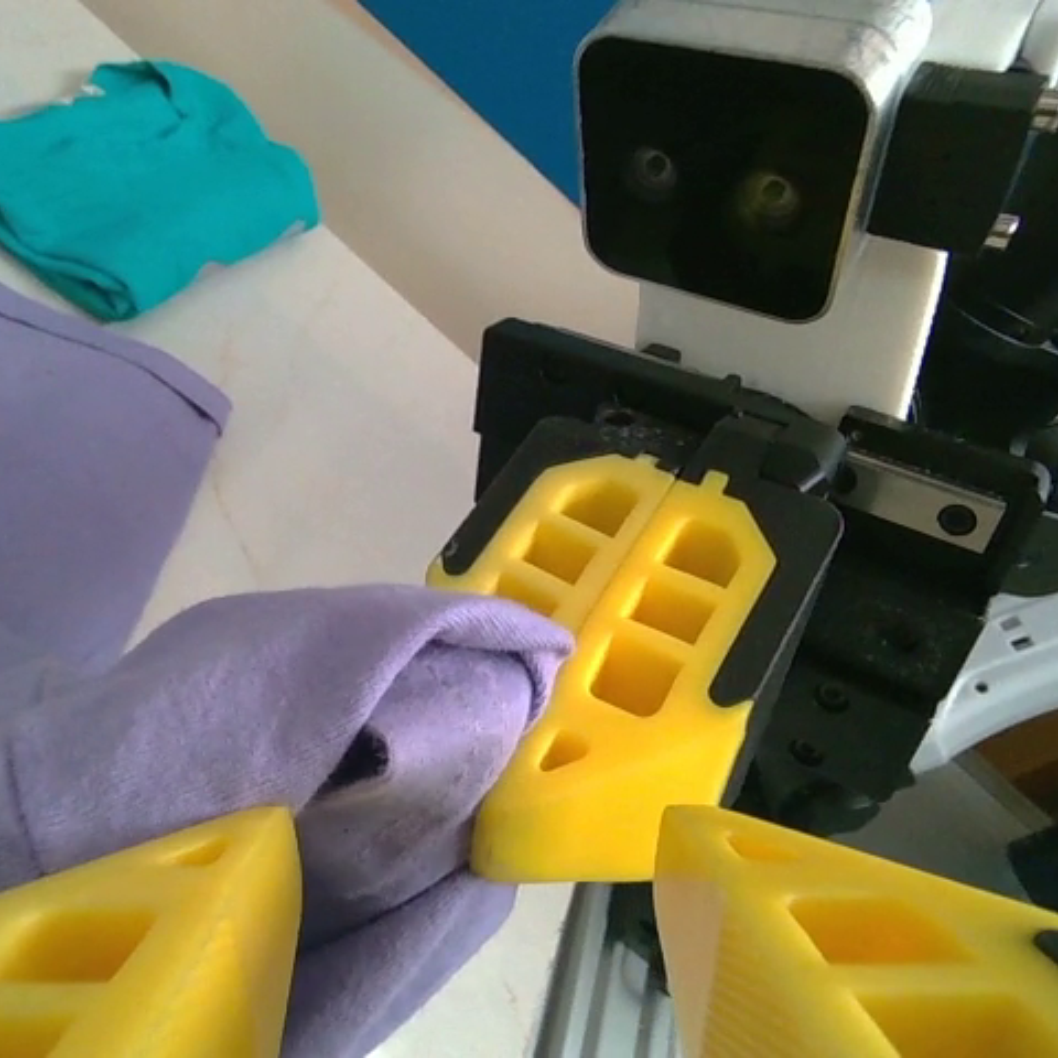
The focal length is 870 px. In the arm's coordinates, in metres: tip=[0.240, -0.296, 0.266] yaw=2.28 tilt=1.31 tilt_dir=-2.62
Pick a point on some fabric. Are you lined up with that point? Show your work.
Fabric: pixel (311, 686)
Where the gripper would land if it went straight down: (399, 902)
Gap right in the picture: about -0.022 m
Gap up in the picture: about 0.013 m
Picture right, in the arm's axes = (cos(yaw), sin(yaw)) = (cos(2.28), sin(2.28)) = (-0.651, 0.759)
Picture up, in the arm's axes = (-sin(yaw), cos(yaw)) = (-0.759, -0.651)
Move = gap right * picture right + gap up * picture up = -0.022 * (-0.651, 0.759) + 0.013 * (-0.759, -0.651) = (0.004, -0.025) m
New position = tip + move = (0.240, -0.296) + (0.004, -0.025) = (0.244, -0.321) m
Distance to move = sqrt(0.004^2 + (-0.025)^2) = 0.025 m
Lined up (within 0.02 m)? 0.025 >= 0.02, so no
